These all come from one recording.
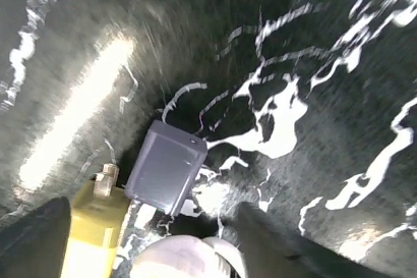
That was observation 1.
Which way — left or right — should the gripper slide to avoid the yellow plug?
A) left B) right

B) right

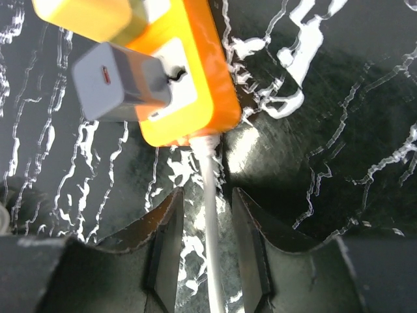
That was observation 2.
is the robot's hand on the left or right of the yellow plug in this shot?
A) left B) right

B) right

